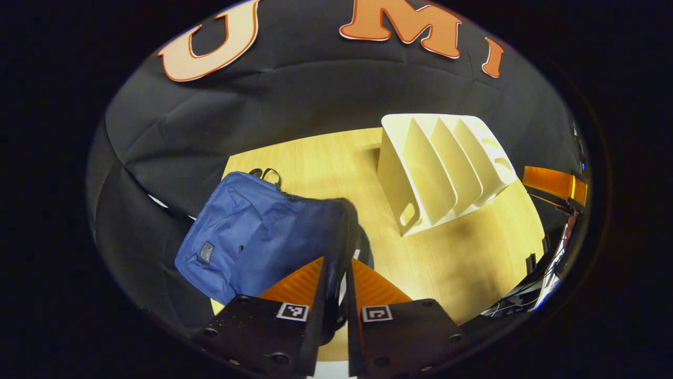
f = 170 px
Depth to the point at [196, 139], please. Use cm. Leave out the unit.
40.5

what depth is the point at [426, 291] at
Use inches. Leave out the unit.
10.9

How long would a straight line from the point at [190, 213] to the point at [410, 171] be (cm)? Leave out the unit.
103.3

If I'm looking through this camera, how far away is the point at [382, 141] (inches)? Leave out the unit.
14.2

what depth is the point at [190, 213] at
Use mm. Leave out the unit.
656

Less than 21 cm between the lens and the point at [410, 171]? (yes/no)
no

